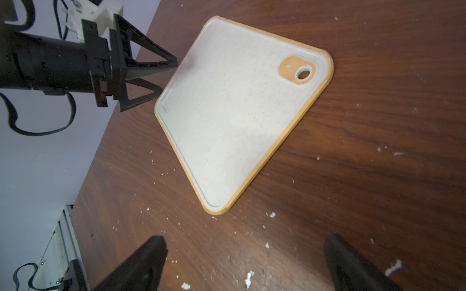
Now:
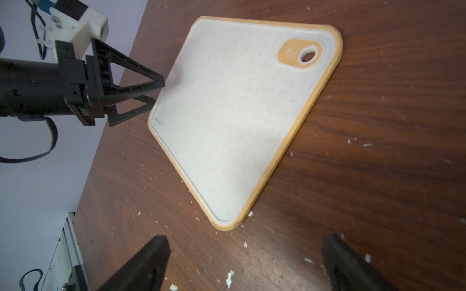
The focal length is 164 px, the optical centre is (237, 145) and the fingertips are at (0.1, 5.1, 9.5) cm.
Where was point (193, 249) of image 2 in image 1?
[208, 247]
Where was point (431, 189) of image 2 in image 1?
[464, 199]
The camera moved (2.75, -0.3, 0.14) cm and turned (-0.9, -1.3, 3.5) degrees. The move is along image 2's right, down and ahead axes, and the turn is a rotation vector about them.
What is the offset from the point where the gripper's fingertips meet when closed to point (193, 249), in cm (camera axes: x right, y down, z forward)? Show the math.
Match in image 1: (208, 247)
Lens distortion: small
Corrected for the turn = (208, 247) rotated by (0.9, 1.3, -3.5) degrees = (218, 245)
Disparity in x = 218 - 193 = 25 px
Pixels from centre = 218 - 237 = -19 px
Depth = (focal length * move right - pixels from centre * move ahead) / disparity = (164 * 2.75 - (-19) * 0.14) / 25 = (451 - (-2.66)) / 25 = 453.66 / 25 = 18.1 cm
Right of the camera: about -5.0 cm
Down from the camera: about 10.7 cm
From the fingertips = (right, down, depth) - fingertips = (-5.0, 10.7, 18.1) - (0.1, 5.1, 9.5) = (-5.1, 5.6, 8.6) cm
Between the fingers? no
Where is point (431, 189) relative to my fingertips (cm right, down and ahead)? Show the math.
Match in image 1: (464, 199)
Lens distortion: small
Corrected for the turn = (464, 199) rotated by (0.9, 1.3, -3.5) degrees = (477, 183)
Disparity in x = 477 - 431 = 46 px
Pixels from centre = 477 - 237 = 240 px
Depth = (focal length * move right - pixels from centre * move ahead) / disparity = (164 * 2.75 - 240 * 0.14) / 46 = (451 - 33.6) / 46 = 417.4 / 46 = 9.1 cm
Right of the camera: about 10.8 cm
Down from the camera: about 2.3 cm
From the fingertips = (right, down, depth) - fingertips = (10.8, 2.3, 9.1) - (0.1, 5.1, 9.5) = (10.7, -2.8, -0.4) cm
Between the fingers? no
